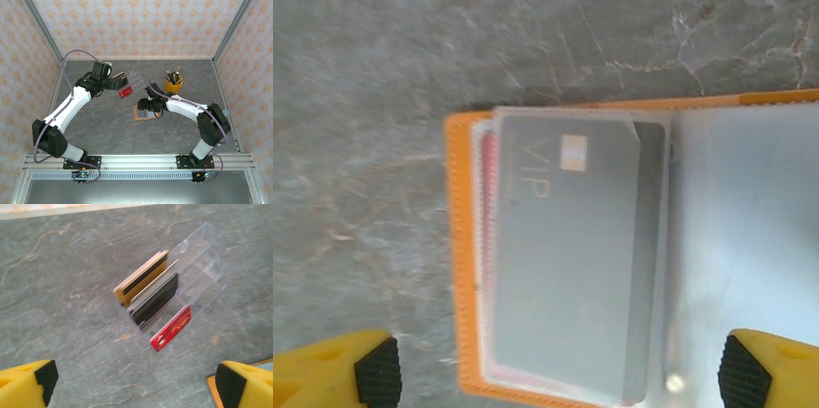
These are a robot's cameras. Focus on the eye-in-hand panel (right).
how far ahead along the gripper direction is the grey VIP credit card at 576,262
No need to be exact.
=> Roughly 5 cm.
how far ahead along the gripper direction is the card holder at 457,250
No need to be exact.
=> Roughly 8 cm.
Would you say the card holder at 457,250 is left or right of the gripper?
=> Left.
